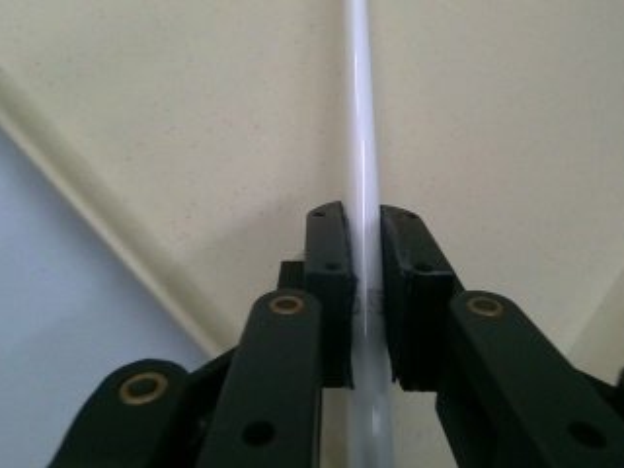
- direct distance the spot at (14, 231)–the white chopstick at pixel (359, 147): 8.7 cm.
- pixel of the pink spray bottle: Not in view.
